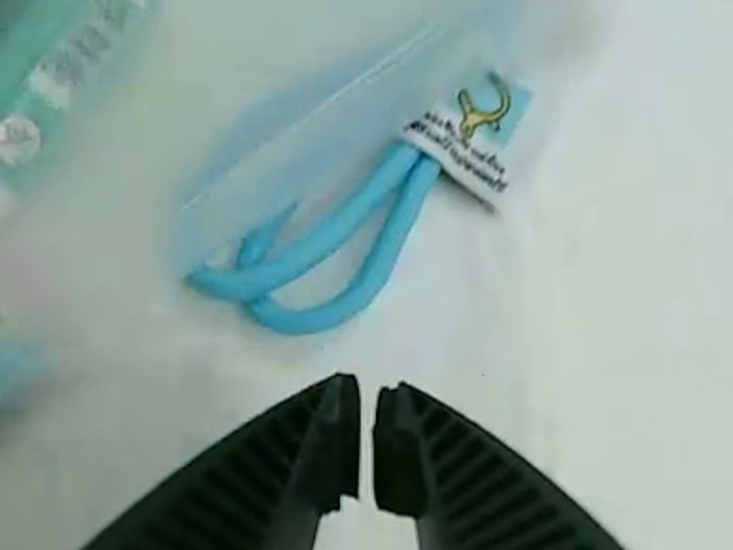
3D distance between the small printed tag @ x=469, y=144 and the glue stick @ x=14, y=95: 92 mm
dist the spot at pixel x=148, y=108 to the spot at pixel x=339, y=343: 61 mm
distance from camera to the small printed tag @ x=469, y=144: 180 mm
